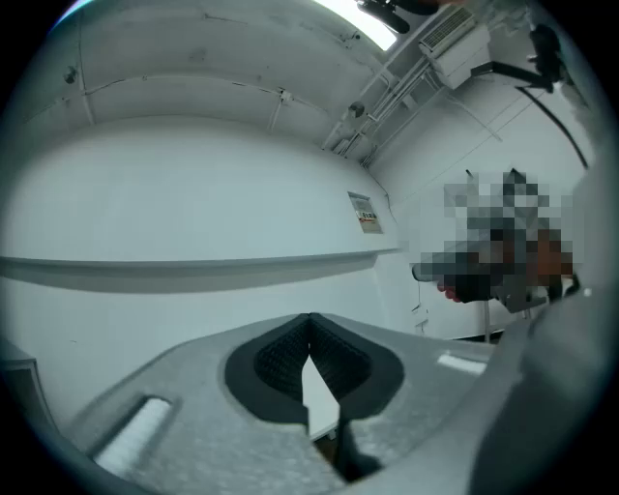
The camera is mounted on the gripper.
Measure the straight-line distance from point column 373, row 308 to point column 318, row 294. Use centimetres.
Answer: about 63.5 cm
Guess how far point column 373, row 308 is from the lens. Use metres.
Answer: about 1.298 m
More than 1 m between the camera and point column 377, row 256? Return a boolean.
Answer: true
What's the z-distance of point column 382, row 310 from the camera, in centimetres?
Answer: about 133.9 cm
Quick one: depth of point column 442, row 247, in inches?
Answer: about 53.7 in
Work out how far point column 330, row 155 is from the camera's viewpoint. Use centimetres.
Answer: about 176.6 cm
